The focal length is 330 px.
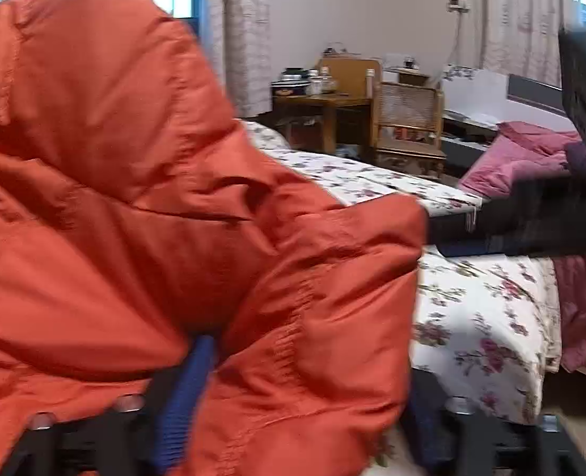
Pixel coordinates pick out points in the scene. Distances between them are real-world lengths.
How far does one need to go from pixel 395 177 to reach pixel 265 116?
1.444 metres

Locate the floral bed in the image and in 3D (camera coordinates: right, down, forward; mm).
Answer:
(472,325), at (141, 67, 223)

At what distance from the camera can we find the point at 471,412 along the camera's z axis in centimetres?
6.5

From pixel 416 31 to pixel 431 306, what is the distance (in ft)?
9.537

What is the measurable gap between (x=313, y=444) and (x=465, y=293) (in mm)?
234

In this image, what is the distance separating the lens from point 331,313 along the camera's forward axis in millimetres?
96

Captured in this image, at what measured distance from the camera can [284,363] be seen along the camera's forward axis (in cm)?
9.6

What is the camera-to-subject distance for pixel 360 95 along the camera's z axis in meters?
1.890

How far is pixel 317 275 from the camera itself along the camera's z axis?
0.103m

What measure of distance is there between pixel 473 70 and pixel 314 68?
124.7 cm

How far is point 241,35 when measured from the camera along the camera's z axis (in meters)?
1.286

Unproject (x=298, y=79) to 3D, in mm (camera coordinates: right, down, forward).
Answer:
(31, -987, 1870)

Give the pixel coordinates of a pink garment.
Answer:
(519, 156)

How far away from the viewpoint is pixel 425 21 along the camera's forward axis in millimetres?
2166

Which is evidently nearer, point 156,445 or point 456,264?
point 156,445

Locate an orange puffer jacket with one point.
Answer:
[97, 225]

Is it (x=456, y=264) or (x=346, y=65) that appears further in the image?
(x=346, y=65)

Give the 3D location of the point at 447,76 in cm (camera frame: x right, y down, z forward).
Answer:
(123.5, -132.7, 219.6)

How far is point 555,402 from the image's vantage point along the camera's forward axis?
55.2 centimetres
